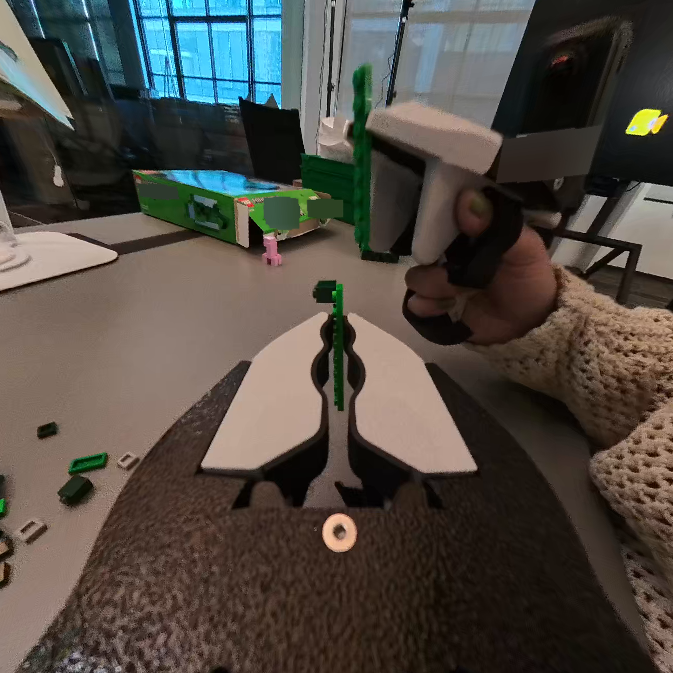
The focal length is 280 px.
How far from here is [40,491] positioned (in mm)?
147

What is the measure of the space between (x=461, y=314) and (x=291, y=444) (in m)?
0.174

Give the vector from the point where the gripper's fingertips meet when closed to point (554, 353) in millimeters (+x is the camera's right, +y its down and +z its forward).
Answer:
(147, 20, 47)

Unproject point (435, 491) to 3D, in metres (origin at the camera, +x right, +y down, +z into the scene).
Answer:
(0.021, 0.033, 0.060)

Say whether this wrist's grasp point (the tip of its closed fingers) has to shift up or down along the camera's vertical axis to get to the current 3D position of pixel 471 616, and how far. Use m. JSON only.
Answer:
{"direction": "down", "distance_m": 0.049}

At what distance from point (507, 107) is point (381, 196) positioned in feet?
9.458

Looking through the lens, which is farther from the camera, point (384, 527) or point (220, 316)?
point (220, 316)

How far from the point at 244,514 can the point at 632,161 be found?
3124 millimetres

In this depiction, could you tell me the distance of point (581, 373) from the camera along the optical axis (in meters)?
0.188

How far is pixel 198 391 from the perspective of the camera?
215 mm

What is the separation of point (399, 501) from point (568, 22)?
310.5 centimetres

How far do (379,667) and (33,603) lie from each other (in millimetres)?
163

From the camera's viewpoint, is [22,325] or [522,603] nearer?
[522,603]

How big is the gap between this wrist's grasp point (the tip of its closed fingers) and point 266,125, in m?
1.582

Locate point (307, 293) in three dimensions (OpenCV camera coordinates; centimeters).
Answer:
(-3.9, -5.7, 37.2)

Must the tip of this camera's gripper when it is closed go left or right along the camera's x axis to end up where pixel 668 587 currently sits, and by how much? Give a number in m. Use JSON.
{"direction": "right", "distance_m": 0.158}

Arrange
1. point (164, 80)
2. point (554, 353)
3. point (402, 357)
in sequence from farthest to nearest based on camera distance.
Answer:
point (164, 80) → point (554, 353) → point (402, 357)

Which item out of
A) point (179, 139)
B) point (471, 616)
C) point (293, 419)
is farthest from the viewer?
point (179, 139)

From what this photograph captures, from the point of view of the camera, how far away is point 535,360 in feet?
0.656

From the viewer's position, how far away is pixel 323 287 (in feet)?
0.448

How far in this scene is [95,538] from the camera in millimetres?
135

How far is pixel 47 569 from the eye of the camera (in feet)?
0.404

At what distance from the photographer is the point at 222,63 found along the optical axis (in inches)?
167.32

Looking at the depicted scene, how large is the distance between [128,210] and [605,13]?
3.775m

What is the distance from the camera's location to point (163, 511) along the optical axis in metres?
0.056

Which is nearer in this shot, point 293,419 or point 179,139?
point 293,419

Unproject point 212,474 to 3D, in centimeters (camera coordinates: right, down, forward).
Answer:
(-2.7, 3.1, 6.3)
